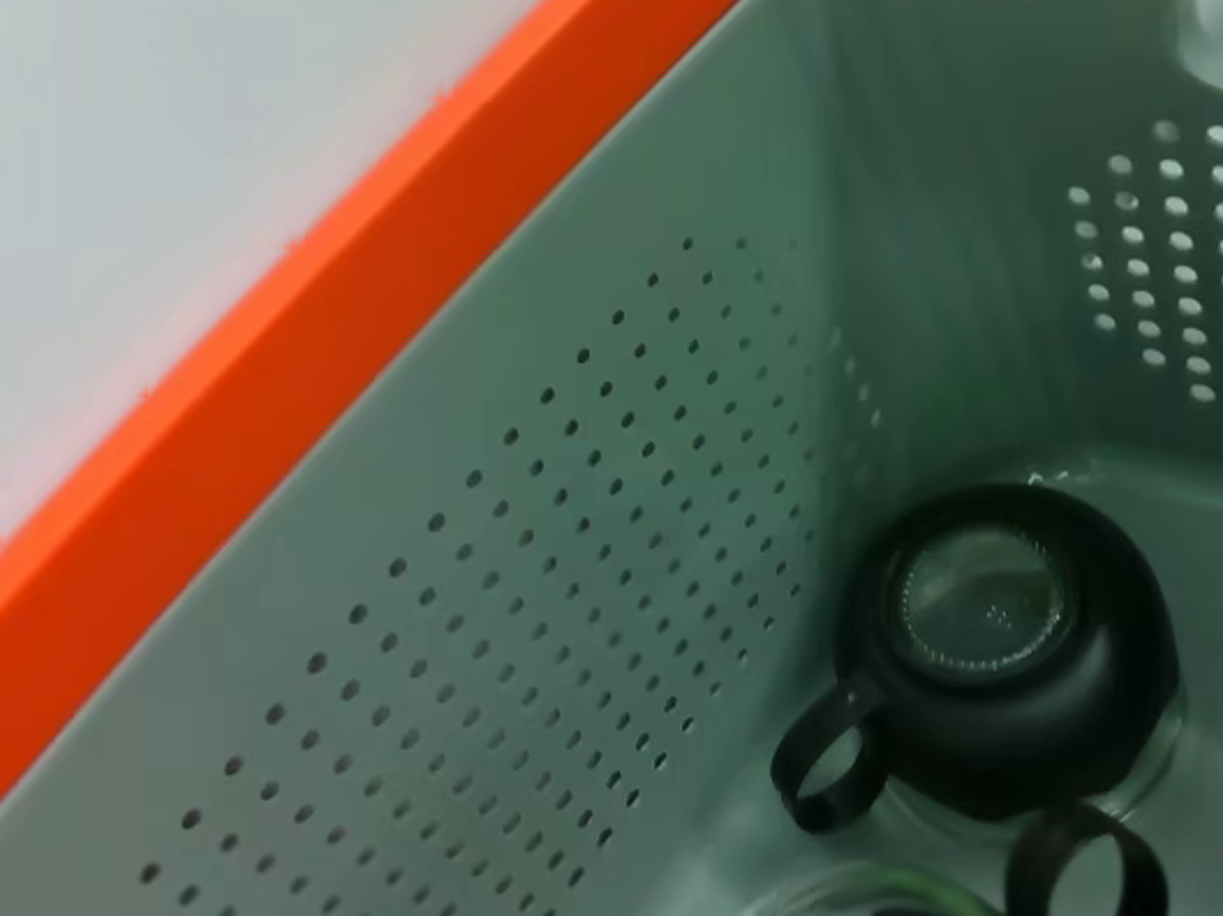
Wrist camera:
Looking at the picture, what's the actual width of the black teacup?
Close to 0.072 metres.
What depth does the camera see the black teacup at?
About 0.294 metres from the camera.
